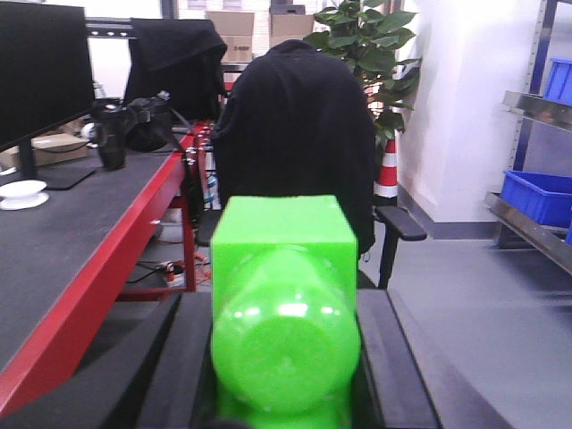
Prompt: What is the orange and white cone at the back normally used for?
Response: A traffic cone is normally used to mark off an area or warn people to keep clear.

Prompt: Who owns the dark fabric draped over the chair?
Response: I can't tell who owns it just from looking at it.

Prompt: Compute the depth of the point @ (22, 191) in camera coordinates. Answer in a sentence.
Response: Along the camera's viewing axis, the point @ (22, 191) is 1.07 meters out.

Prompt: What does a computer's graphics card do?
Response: It processes and produces the images that are shown on the screen.

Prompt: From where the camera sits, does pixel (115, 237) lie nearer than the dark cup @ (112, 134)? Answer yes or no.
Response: Yes

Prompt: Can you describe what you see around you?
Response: I'm in what looks like a workspace, with a bright green object right in front of me and a chair draped with dark fabric behind it. A dark-topped desk with red edging runs along the left, with a black screen on it. Toward the back and right there are a leafy green plant, an orange and white traffic cone, and shelving with blue bins.

